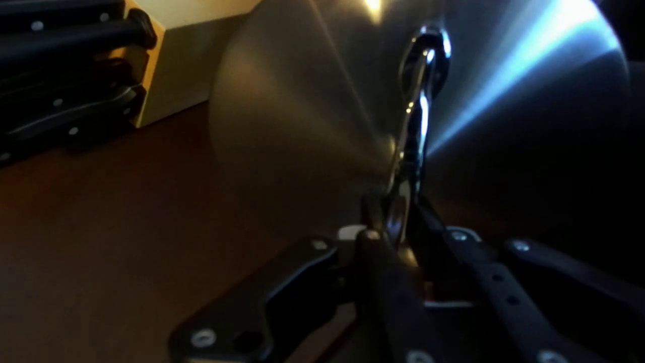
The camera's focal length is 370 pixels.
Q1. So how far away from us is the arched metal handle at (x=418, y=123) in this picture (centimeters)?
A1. Looks like 14.4 cm.

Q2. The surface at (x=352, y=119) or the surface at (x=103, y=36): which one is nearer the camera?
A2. That would be the surface at (x=352, y=119).

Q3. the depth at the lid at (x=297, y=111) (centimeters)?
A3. Maybe 16.2 cm.

